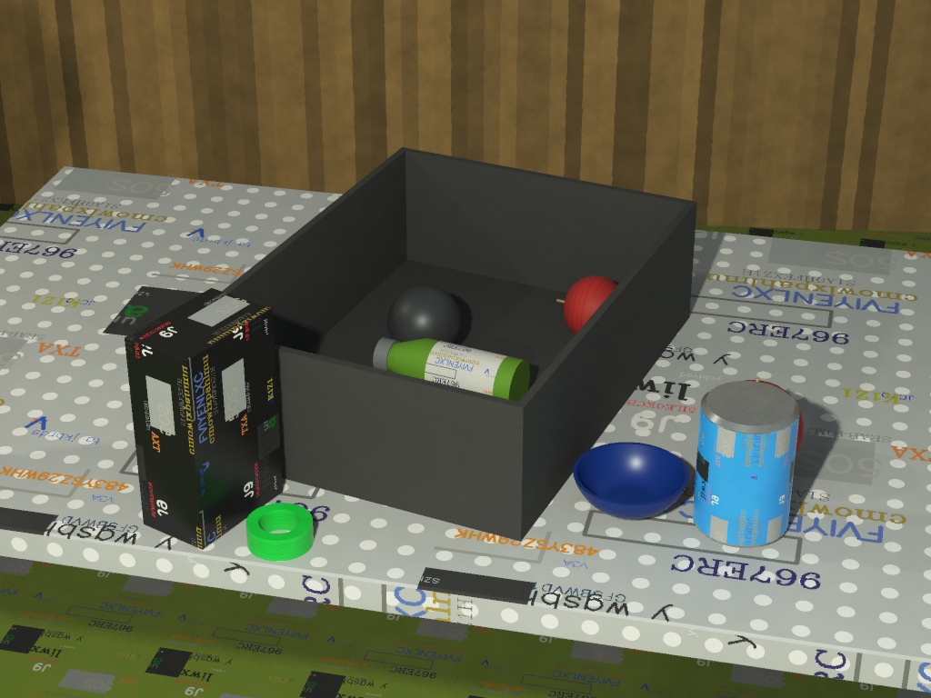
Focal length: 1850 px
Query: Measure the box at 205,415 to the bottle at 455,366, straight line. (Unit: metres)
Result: They're about 0.28 m apart.
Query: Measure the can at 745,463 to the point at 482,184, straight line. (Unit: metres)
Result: They're about 0.50 m apart.
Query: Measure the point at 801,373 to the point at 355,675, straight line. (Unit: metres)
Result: They're about 1.28 m apart.
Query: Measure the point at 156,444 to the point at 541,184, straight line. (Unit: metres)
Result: They're about 0.51 m apart.
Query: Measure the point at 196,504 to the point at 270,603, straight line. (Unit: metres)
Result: They're about 1.54 m apart.
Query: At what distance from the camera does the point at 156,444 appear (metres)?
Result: Close to 1.39 m.
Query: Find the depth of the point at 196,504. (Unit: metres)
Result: The point at 196,504 sits about 1.39 m away.
